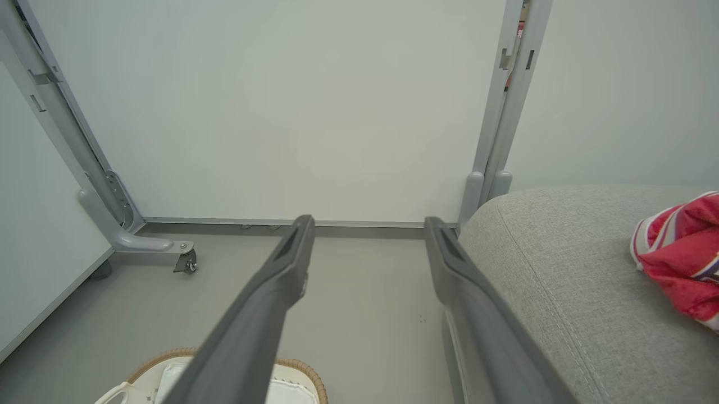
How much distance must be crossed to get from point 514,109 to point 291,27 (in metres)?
0.48

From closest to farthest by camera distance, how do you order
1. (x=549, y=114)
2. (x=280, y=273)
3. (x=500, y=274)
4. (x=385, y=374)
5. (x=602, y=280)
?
(x=280, y=273), (x=602, y=280), (x=500, y=274), (x=385, y=374), (x=549, y=114)

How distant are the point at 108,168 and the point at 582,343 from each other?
1008 mm

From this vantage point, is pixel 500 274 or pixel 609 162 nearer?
pixel 500 274

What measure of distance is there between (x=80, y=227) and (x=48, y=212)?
7.5cm

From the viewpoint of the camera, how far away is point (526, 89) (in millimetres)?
554

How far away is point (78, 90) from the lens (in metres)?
0.61

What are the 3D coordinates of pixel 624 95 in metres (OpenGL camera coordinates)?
(0.544, 0.216, -0.542)

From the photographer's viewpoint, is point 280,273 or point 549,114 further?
point 549,114

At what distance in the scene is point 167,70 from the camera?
1.885 ft

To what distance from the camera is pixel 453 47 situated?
1.715 feet

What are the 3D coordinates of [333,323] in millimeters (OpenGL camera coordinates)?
(-54, -265, -596)

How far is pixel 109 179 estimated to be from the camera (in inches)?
28.70

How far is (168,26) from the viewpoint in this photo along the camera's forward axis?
0.53 meters

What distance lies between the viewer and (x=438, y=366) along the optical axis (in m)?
0.52

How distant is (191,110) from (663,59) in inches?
38.51

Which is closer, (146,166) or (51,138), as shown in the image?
(51,138)

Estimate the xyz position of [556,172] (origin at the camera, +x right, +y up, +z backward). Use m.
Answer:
(0.469, 0.068, -0.648)

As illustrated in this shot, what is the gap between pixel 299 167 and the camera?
683 millimetres

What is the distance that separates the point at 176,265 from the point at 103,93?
0.43 metres

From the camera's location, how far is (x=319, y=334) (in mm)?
578

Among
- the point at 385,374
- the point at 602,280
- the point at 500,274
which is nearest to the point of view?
the point at 602,280

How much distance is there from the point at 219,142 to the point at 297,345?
1.623ft
